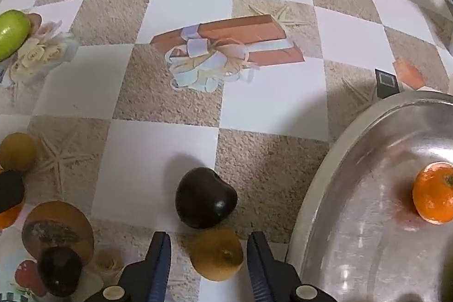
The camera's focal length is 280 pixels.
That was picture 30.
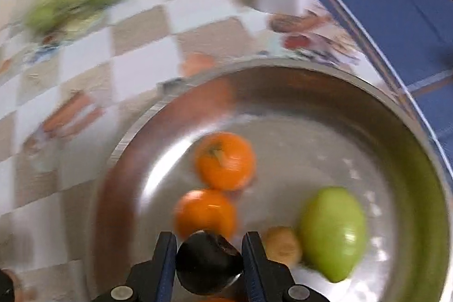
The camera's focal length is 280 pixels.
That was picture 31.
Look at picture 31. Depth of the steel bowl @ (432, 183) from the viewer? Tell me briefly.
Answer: Depth: 132 mm.
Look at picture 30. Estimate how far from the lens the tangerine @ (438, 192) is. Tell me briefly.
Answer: Somewhere near 118 mm.
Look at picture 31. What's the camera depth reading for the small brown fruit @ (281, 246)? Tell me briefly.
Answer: Roughly 149 mm from the viewpoint.
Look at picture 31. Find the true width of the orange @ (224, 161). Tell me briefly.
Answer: The orange @ (224, 161): about 38 mm.
